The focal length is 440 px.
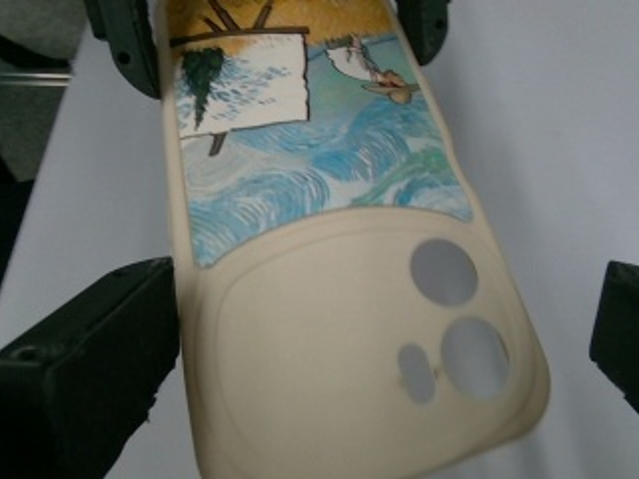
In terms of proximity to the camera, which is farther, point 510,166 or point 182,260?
point 510,166

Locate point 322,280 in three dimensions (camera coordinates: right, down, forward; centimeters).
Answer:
(0.1, 0.9, 9.5)

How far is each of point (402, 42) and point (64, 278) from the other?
0.532 ft

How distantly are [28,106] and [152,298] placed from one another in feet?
3.311

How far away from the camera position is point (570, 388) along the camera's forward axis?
17.2 cm

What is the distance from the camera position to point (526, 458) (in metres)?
0.160

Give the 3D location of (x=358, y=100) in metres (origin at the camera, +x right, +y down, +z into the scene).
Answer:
(0.012, -0.042, 0.132)

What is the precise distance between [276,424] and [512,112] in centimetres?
22.4

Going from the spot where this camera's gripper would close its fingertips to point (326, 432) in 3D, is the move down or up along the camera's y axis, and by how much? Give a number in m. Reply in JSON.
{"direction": "down", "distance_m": 0.031}

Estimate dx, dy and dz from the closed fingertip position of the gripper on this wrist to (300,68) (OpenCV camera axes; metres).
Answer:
(-0.020, -0.060, 0.026)

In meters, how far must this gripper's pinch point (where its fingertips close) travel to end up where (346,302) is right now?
0.021

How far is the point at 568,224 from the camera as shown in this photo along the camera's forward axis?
0.208 meters

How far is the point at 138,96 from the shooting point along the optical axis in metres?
0.232

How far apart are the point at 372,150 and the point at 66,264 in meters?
0.142

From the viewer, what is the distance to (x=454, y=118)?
0.776ft

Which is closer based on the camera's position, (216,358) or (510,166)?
(216,358)

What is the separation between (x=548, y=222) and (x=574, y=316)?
48 millimetres

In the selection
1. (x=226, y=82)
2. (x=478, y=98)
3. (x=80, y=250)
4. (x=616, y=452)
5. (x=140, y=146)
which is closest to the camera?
(x=226, y=82)

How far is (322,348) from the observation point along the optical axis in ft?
0.293

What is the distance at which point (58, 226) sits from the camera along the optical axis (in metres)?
0.196

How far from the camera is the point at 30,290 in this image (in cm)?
18.2

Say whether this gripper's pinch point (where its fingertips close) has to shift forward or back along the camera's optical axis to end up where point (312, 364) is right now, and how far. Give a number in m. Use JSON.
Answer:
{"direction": "back", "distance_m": 0.024}

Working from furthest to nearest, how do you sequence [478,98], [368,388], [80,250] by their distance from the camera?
1. [478,98]
2. [80,250]
3. [368,388]

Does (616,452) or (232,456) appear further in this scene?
(616,452)

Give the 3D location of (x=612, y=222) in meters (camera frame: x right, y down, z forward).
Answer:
(0.147, -0.009, 0.210)

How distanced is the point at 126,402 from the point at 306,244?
0.047m

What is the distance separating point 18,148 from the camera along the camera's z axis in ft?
2.743
